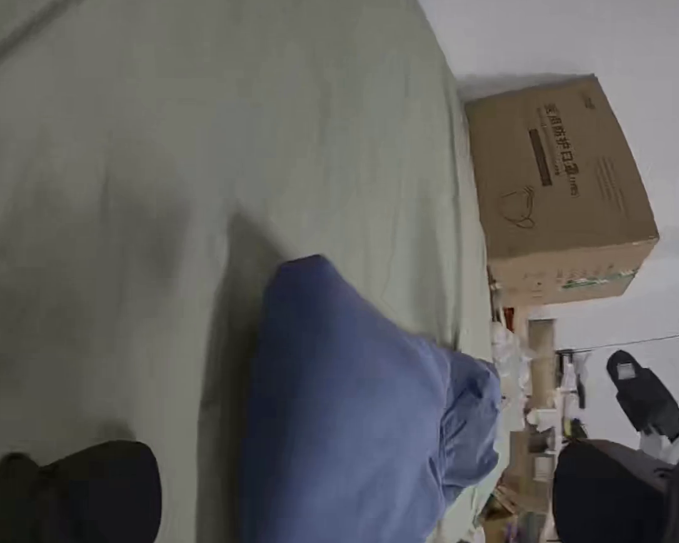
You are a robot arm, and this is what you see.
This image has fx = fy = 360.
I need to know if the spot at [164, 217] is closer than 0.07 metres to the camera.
Nope
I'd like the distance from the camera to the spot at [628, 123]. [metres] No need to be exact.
Roughly 1.00 metres.
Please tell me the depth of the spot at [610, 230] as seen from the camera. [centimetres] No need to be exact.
The spot at [610, 230] sits about 74 centimetres away.
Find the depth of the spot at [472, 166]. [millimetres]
About 928 millimetres.
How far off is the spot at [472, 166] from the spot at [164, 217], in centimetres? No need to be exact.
Around 97 centimetres.
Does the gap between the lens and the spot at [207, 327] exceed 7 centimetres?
Yep
